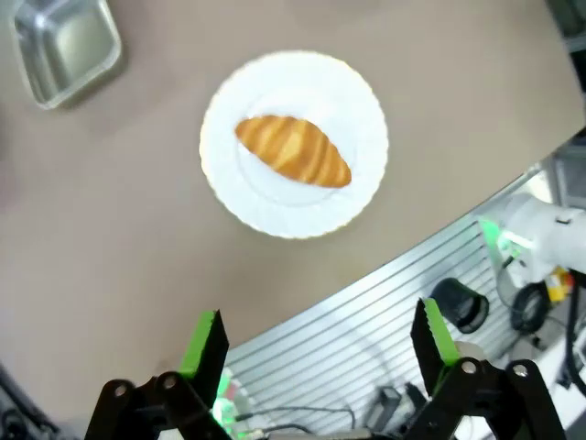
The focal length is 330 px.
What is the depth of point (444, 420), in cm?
7.4
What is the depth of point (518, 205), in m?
0.599
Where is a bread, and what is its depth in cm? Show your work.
Pixel: (293, 149)
Endpoints: (255, 116), (342, 186)
Size in pixels = sqrt((342 - 255)^2 + (186 - 116)^2) = 112 px
Physical size: about 13.0 cm
Distance from the camera = focal length * physical size / size in pixels = 330 * 13.0 / 112 = 38.3 cm
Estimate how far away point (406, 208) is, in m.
0.436
